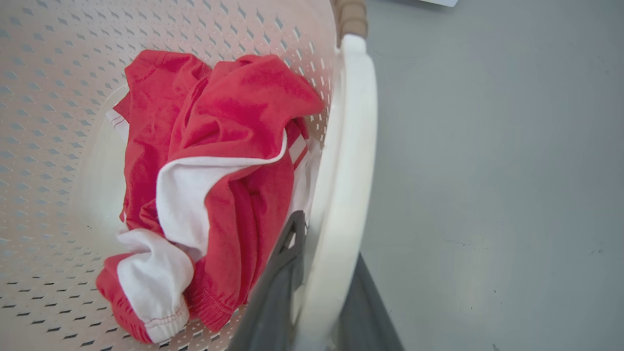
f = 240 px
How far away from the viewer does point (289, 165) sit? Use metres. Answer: about 0.169 metres
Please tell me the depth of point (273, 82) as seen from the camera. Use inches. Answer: about 6.1 inches
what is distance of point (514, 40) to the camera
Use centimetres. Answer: about 35.9 centimetres
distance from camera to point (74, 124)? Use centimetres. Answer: about 24.0 centimetres
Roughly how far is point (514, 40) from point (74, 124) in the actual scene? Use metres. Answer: about 0.597 metres
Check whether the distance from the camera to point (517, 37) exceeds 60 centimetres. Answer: no
